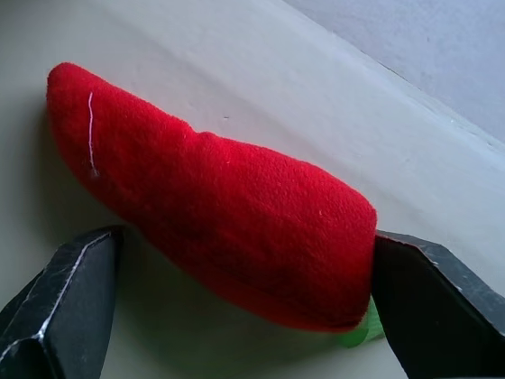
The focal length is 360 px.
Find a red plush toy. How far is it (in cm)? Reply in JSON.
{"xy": [269, 230], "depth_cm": 8.0}
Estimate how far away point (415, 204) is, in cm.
11.2
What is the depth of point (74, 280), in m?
0.068
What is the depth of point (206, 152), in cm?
8.7
